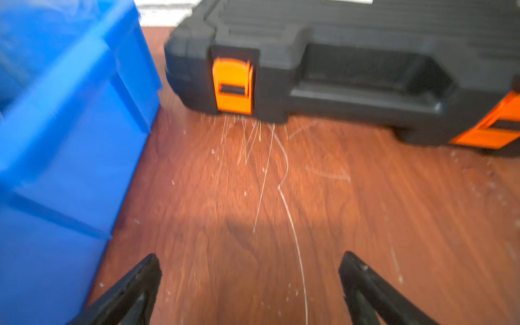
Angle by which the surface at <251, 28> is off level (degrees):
1
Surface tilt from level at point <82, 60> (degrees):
3
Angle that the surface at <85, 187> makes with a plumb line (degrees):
8
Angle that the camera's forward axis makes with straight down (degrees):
33
